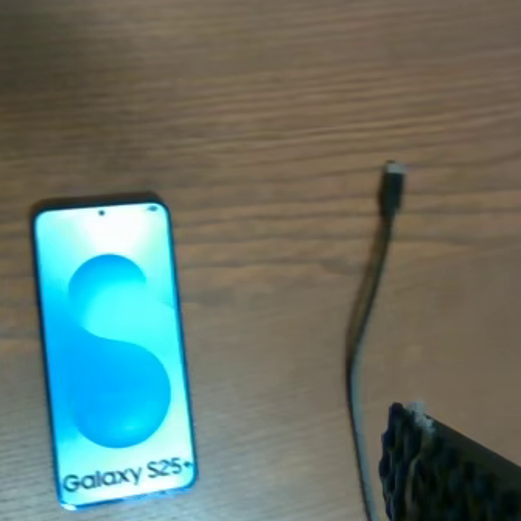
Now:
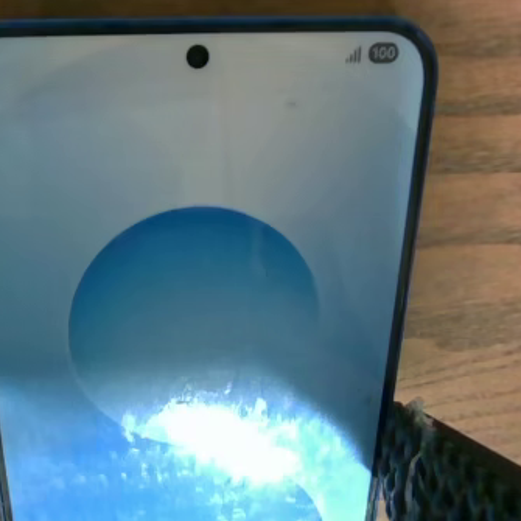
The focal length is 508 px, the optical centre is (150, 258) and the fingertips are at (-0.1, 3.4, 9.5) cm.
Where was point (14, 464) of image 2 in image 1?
[52, 345]
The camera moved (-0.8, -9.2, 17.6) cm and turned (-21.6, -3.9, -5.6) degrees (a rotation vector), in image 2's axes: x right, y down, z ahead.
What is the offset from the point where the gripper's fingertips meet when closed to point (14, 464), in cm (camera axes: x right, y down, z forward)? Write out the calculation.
Match in image 1: (52, 345)
Lens distortion: small
Without the rotation = (52, 345) rotated by (21.6, 3.9, 5.6) degrees = (88, 143)
Disparity in y = 143 - 464 = -321 px
Pixels from centre = 143 - 258 = -115 px
Depth = (focal length * move down - pixels from centre * move ahead) / disparity = (508 * (-9.2) - (-115) * 17.6) / (-321) = (-4673.6 - (-2024)) / (-321) = -2649.6 / (-321) = 8.3 cm
Right of the camera = (x - centre x) * depth / focal length = (14 - 150) * 8.3 / 508 = -2.2 cm
Down from the camera = (y - centre y) * depth / focal length = (464 - 258) * 8.3 / 508 = 3.4 cm
From the fingertips = (right, down, depth) - fingertips = (-2.2, 3.4, 8.3) - (-0.1, 3.4, 9.5) = (-2.1, 0.0, -1.2) cm
Would closing now pinch that exact spot? maybe
